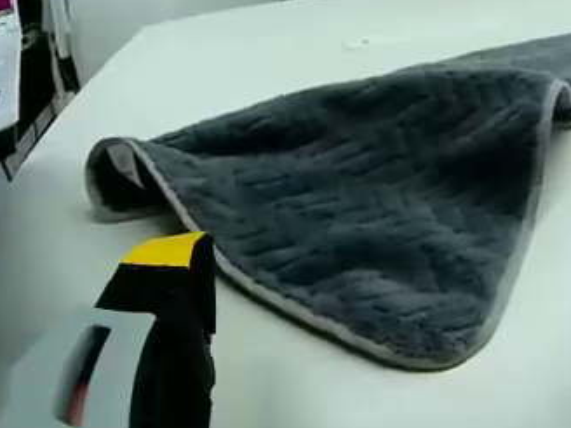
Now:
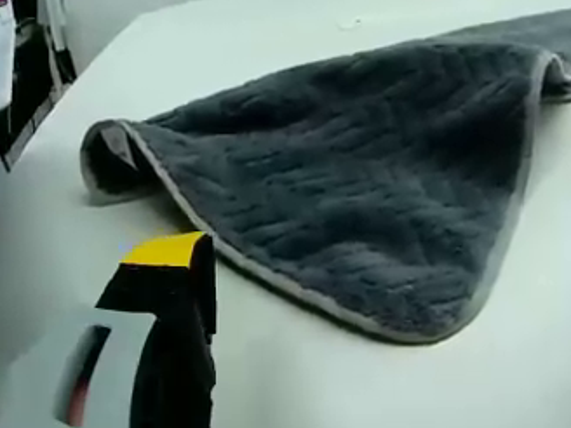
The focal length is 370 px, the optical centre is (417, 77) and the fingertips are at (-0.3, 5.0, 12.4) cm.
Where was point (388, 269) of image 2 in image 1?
[401, 297]
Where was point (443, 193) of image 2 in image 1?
[453, 220]
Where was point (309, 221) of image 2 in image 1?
[318, 246]
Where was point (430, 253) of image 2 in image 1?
[442, 280]
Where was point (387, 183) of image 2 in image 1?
[398, 210]
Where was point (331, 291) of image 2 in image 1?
[343, 318]
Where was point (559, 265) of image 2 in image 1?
[568, 290]
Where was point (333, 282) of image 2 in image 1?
[345, 309]
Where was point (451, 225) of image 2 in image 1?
[462, 251]
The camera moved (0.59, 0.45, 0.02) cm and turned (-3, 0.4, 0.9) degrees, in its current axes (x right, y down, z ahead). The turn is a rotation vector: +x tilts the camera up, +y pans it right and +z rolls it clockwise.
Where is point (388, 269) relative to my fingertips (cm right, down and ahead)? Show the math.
Match in image 1: (401, 297)
Lens distortion: too large to triangulate
Depth ≈ 15.3 cm
Right of the camera ≈ -1.3 cm
Down from the camera ≈ 8.8 cm
From the fingertips = (right, down, depth) - fingertips = (-1.3, 8.8, 15.3) - (-0.3, 5.0, 12.4) = (-1.0, 3.8, 2.9) cm
Would the fingertips close on that exact spot? no
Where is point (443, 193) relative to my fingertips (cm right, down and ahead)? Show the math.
Match in image 1: (453, 220)
Lens distortion: small
Without the rotation = (453, 220) rotated by (3, -0.4, -0.9) degrees = (452, 198)
Parallax in x = 452 - 443 = 9 px, too small to triangulate
Depth ≈ 20.3 cm
Right of the camera ≈ 1.5 cm
Down from the camera ≈ 6.6 cm
From the fingertips = (right, down, depth) - fingertips = (1.5, 6.6, 20.3) - (-0.3, 5.0, 12.4) = (1.8, 1.6, 7.9) cm
Would the fingertips close on that exact spot? no
